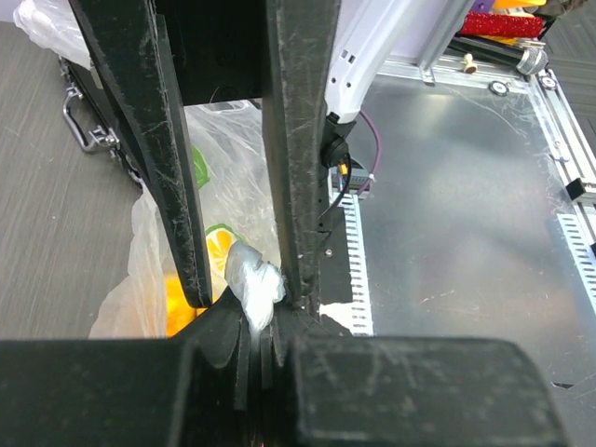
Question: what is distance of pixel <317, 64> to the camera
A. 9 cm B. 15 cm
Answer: A

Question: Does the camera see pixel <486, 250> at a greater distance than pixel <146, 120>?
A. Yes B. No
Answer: A

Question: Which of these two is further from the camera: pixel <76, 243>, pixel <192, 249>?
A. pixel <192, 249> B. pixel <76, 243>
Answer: B

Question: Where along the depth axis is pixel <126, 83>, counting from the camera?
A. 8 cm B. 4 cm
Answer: A

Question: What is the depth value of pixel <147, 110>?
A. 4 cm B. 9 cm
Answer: B

